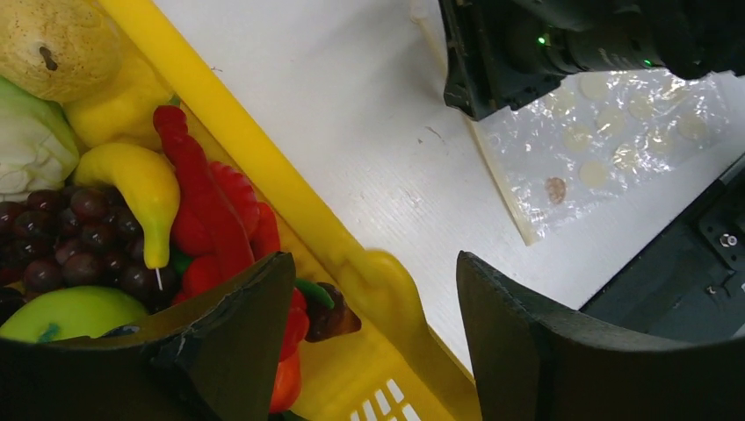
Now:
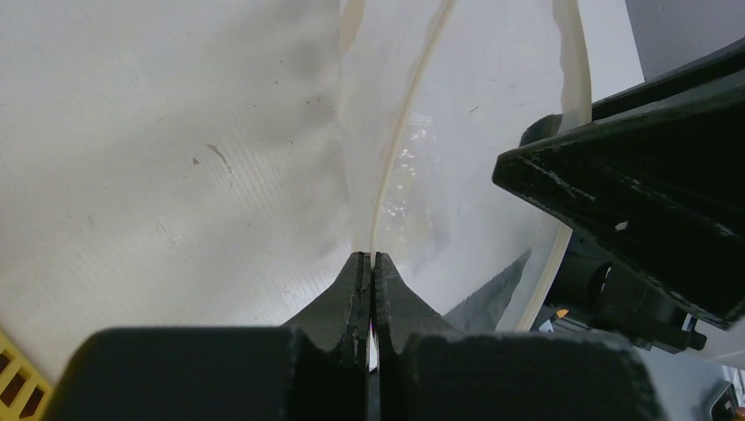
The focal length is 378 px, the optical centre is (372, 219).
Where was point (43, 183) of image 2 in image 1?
[332, 174]
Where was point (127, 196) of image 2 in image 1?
[381, 174]
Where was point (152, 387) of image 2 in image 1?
on the gripper
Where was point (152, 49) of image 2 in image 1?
[378, 70]
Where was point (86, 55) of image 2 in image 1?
[342, 85]
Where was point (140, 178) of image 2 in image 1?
[386, 160]
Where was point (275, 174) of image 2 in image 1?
[476, 140]
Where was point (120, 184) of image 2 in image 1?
[376, 166]
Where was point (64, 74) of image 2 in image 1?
[333, 101]
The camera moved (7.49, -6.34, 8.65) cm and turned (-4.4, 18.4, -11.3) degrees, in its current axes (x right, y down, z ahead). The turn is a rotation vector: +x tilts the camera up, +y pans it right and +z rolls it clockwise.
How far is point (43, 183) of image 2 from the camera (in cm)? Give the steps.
Match in image 1: (332, 174)
Lens distortion: small
Without the rotation = (332, 174) rotated by (4.4, -18.4, 11.3) degrees = (214, 118)
Shift in x = 214 − 43 = 171 px
Pixels from centre = 214 − 372 = -158 px
Depth = (focal length × move right − pixels from centre × move ahead) ÷ shift = (378 × 7.49 − (-158) × 8.65) ÷ 171 = (2831.22 − (-1366.7)) ÷ 171 = 4197.92 ÷ 171 = 24.5 cm
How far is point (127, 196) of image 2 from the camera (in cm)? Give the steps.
Match in image 1: (381, 174)
Lens distortion: small
Without the rotation = (381, 174) rotated by (4.4, -18.4, 11.3) degrees = (269, 132)
Shift in x = 269 − 127 = 142 px
Pixels from centre = 269 − 372 = -103 px
Depth = (focal length × move right − pixels from centre × move ahead) ÷ shift = (378 × 7.49 − (-103) × 8.65) ÷ 142 = (2831.22 − (-890.95)) ÷ 142 = 3722.17 ÷ 142 = 26.2 cm
